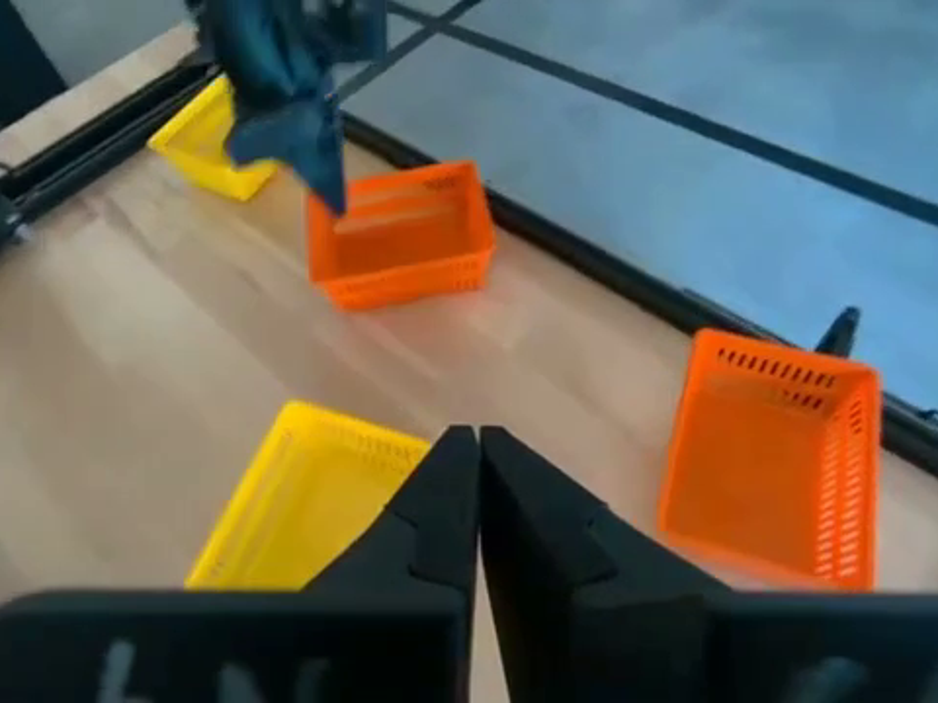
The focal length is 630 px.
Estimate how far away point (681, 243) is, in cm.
152.8
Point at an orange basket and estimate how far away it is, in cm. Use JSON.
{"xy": [772, 475], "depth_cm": 42.7}
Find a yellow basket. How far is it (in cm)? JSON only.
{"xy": [190, 137], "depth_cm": 68.0}
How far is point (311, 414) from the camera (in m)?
0.452
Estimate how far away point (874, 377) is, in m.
0.401
